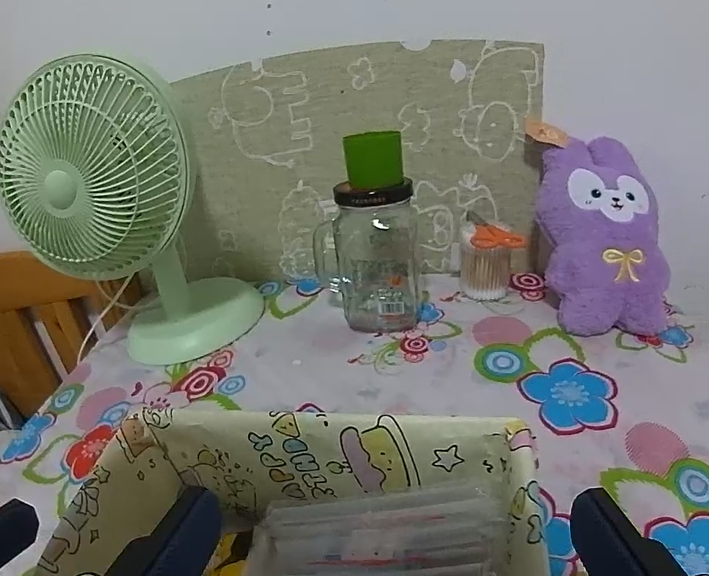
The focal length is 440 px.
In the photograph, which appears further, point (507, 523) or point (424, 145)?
point (424, 145)

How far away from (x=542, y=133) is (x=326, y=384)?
344mm

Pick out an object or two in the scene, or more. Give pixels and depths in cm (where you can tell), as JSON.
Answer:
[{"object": "glass jar", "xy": [377, 264]}, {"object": "clear plastic pack", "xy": [385, 548]}, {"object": "paper-covered box", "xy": [514, 523], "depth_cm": 13.3}, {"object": "purple plush rabbit", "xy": [604, 235], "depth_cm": 36.8}, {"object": "table", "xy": [651, 408], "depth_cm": 28.0}, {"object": "green fan", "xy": [111, 199], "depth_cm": 31.6}]

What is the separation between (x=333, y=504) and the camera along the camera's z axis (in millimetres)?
156

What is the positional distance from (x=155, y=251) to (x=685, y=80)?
601 millimetres

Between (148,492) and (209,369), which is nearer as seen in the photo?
(148,492)

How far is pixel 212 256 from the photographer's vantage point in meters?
0.58

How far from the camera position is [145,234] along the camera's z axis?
1.156ft

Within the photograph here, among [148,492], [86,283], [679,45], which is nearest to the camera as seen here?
[148,492]

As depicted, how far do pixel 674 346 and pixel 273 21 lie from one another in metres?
0.55

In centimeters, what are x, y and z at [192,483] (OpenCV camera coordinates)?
(-9.1, 10.3, 21.5)

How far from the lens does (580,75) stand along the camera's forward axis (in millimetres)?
411

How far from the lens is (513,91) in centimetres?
43.6

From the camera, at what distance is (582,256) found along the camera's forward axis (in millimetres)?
375

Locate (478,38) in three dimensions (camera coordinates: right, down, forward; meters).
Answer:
(0.124, -0.277, 0.416)

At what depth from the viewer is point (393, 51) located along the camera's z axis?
439 millimetres

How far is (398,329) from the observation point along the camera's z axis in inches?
16.49

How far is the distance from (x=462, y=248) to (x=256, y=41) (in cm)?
33.6
